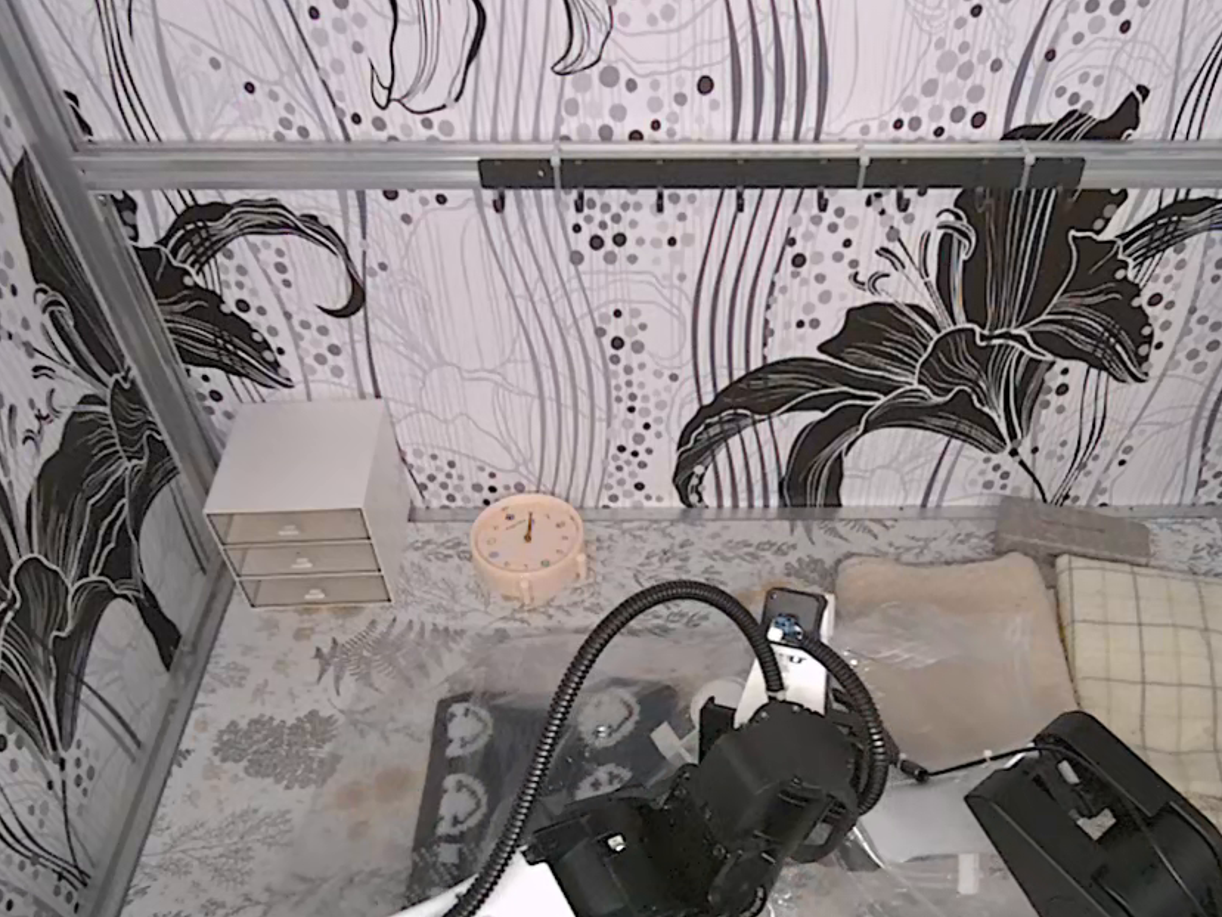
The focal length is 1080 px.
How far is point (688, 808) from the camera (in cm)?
53.9
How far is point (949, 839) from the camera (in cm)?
69.0
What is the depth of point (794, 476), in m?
1.240
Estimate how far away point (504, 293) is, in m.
1.059
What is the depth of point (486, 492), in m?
1.258
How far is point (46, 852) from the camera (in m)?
0.931
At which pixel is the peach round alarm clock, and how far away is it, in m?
(524, 547), 1.170 m
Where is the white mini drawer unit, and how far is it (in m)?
(306, 499), 1.087 m
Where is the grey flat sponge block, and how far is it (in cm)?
(1038, 527), 117.9 cm
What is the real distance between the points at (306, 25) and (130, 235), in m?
0.279
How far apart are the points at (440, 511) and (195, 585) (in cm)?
28.7
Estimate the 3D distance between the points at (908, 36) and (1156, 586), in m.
0.574
